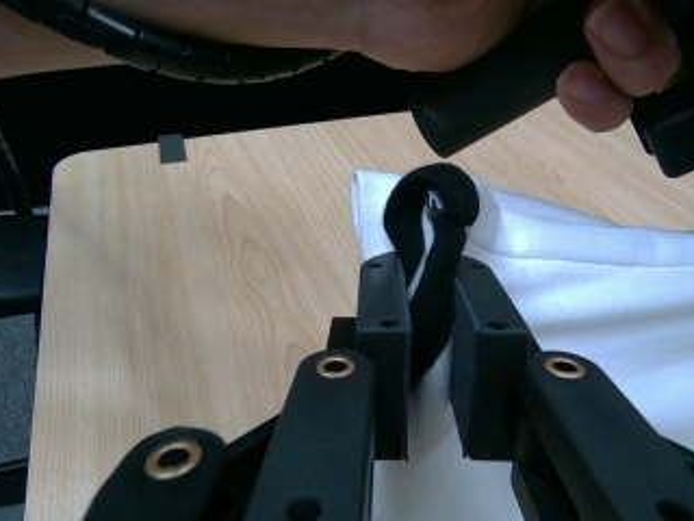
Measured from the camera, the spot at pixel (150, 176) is 388 millimeters away.
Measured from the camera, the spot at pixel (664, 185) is 418 millimeters away.
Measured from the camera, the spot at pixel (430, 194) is 119 millimeters away.
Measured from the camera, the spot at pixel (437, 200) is 117 millimeters away.
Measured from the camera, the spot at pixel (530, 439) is 68 millimeters away.
